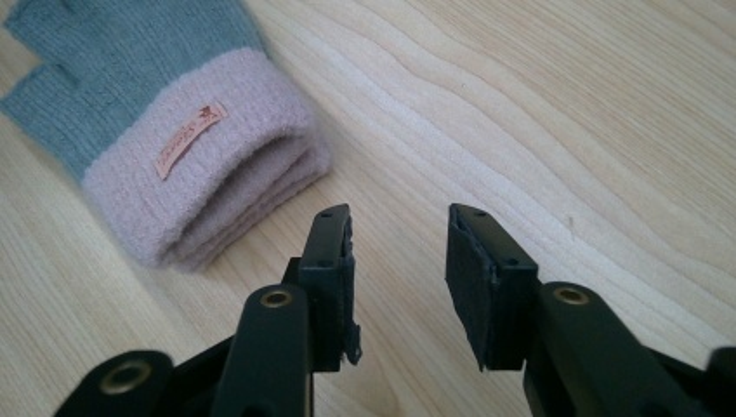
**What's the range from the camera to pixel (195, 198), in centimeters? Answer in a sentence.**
Pixel (195, 198) appears at a camera distance of 12.2 cm.

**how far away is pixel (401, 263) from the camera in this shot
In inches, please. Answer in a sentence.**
Pixel (401, 263) sits 6.1 in from the camera.

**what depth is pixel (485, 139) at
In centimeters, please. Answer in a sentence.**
Relative to the camera, pixel (485, 139) sits at a depth of 16.7 cm.

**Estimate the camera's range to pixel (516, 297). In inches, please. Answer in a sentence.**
Measured from the camera, pixel (516, 297) is 2.8 in away.

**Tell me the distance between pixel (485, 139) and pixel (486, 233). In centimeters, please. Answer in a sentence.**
As the crow flies, pixel (485, 139) to pixel (486, 233) is 9.5 cm.

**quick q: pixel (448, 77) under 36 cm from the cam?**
yep

